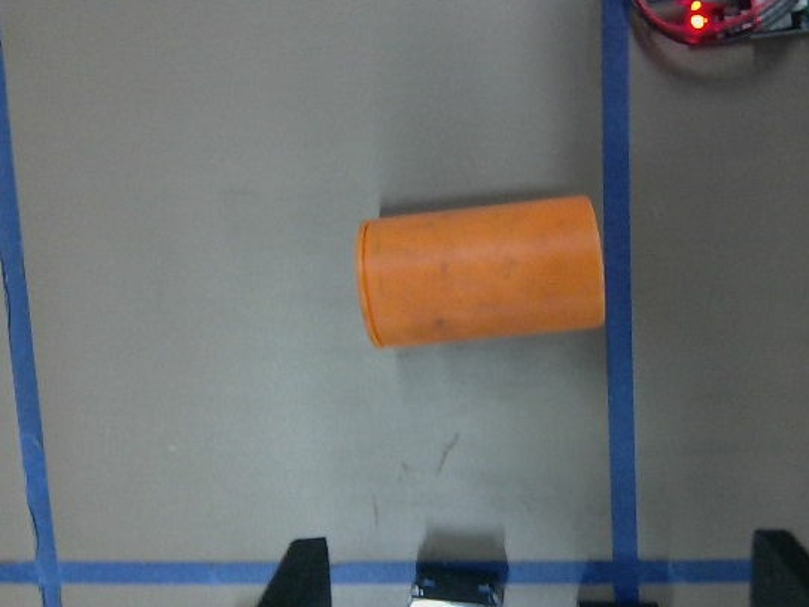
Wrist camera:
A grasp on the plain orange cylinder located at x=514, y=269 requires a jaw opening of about 0.044 m.
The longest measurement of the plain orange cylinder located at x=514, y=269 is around 0.079 m.
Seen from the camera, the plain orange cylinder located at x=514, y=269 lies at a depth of 0.222 m.
